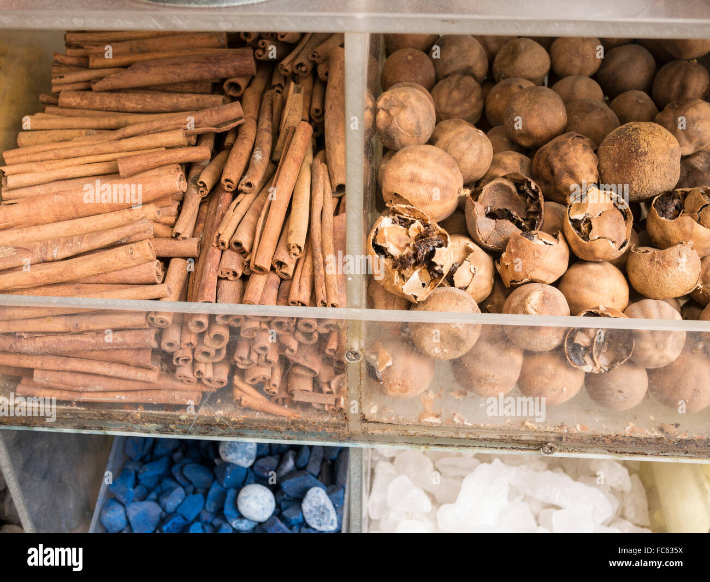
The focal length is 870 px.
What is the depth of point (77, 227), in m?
0.395
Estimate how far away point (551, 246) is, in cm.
37.2
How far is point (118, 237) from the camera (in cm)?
38.9
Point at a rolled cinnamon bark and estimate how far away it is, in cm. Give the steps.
Location: (114, 396)
Opposite edges: (16, 390), (201, 397)
Size in pixels = √((201 - 16)² + (397 - 390)²) = 185 px
Actual size ≈ 8.1 cm
Depth = focal length · actual size / size in pixels = 870 · 8.1 / 185 = 38.1 cm
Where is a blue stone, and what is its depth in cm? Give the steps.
Location: (300, 483)
Opposite edges: (281, 486), (319, 481)
Size in pixels = √((319 - 281)² + (486 - 481)²) = 38 px
Actual size ≈ 2.0 cm
Depth = focal length · actual size / size in pixels = 870 · 2.0 / 38 = 45.8 cm
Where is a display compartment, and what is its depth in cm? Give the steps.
Location: (225, 478)
Opposite edges: (101, 487), (359, 489)
Size in pixels = √((359 - 101)² + (489 - 487)²) = 258 px
Actual size ≈ 13.8 cm
Depth = focal length · actual size / size in pixels = 870 · 13.8 / 258 = 46.5 cm
